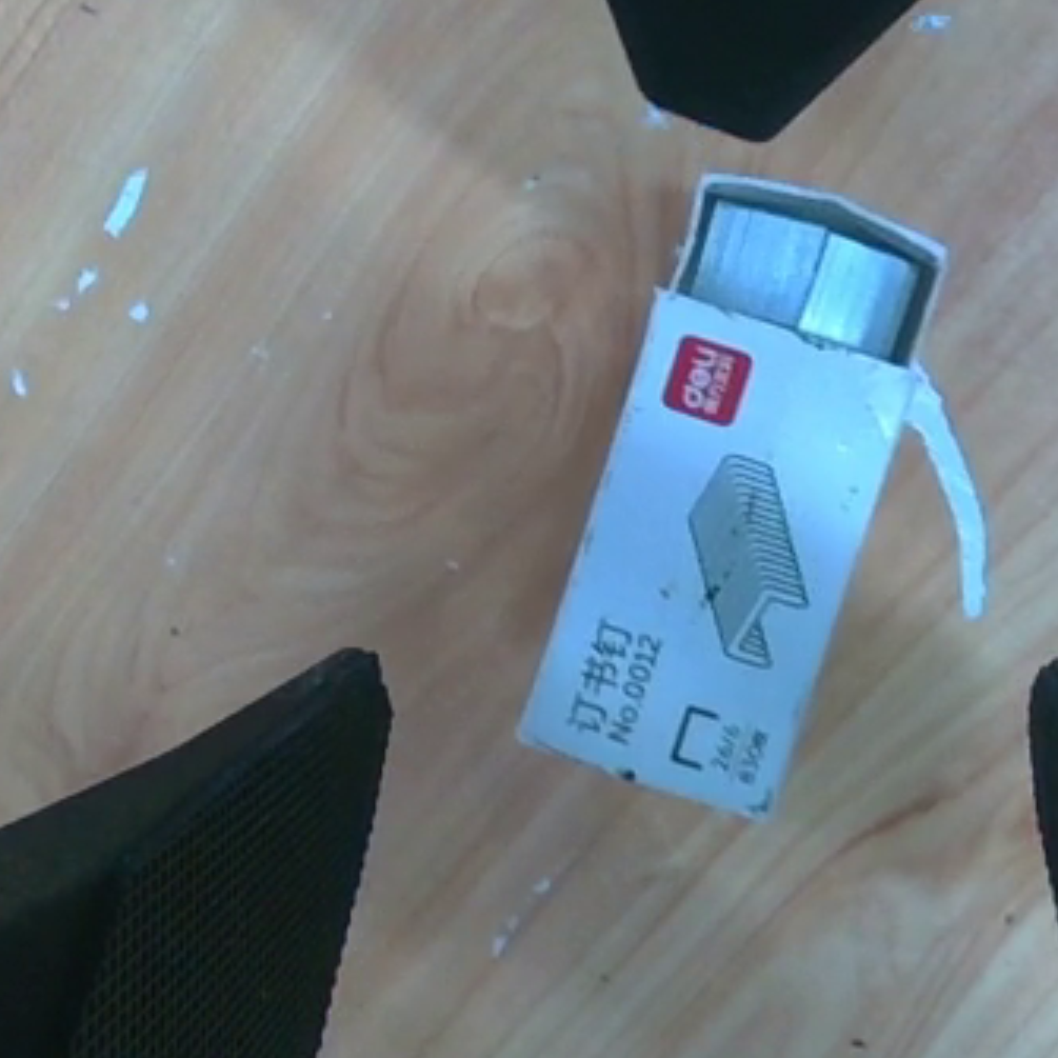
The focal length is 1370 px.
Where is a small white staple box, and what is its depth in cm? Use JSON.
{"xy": [772, 383], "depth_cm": 15.1}
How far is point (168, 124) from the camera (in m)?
0.166
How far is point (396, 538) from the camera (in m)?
0.171
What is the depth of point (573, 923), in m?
0.176
